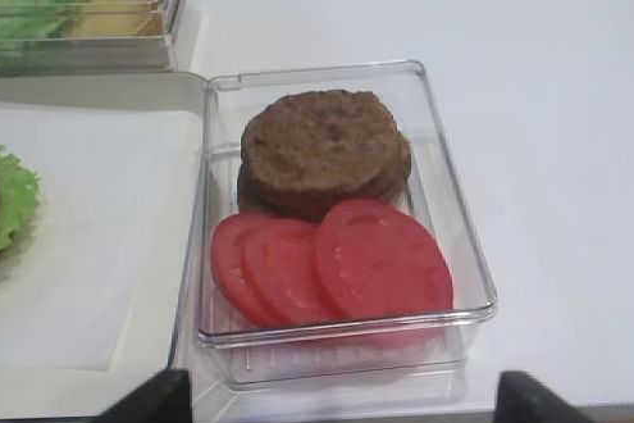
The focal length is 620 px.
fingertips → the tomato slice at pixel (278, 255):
0.189 m.
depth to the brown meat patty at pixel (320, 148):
0.341 m.
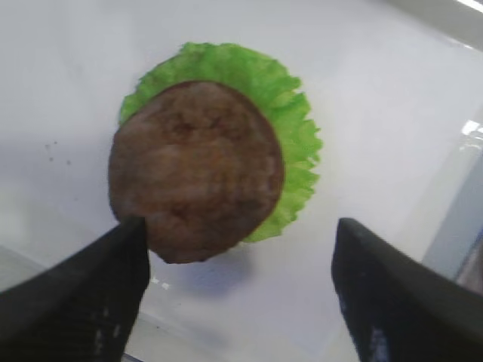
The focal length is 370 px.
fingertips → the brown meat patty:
0.073 m.
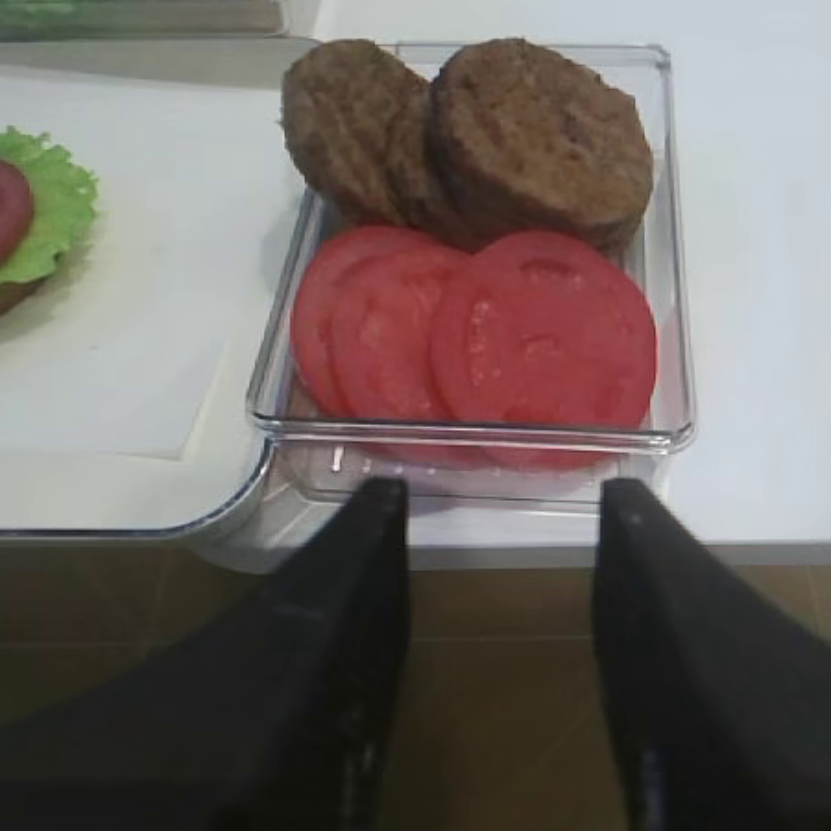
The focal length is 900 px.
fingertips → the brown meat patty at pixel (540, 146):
0.230 m.
